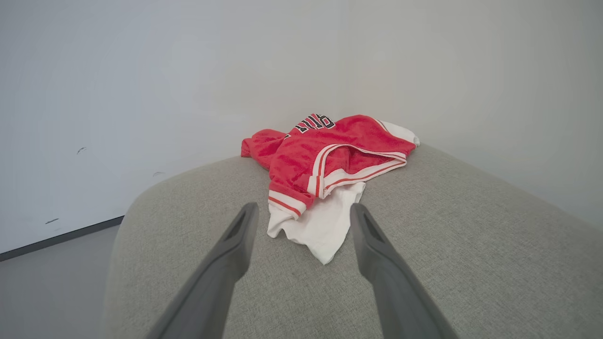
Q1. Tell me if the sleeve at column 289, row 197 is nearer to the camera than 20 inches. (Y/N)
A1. Y

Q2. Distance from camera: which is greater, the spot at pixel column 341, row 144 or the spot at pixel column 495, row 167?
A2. Probably the spot at pixel column 495, row 167.

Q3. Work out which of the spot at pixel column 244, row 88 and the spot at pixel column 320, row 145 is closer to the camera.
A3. The closer one is the spot at pixel column 320, row 145.

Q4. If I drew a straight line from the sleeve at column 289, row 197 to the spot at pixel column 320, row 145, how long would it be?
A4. About 4.7 inches apart.

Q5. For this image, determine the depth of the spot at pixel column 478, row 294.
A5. Approximately 7.3 inches.

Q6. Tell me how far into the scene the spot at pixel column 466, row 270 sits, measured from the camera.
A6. About 8.0 inches.

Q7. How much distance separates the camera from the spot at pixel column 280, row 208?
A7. It's roughly 10.3 inches from the lens.

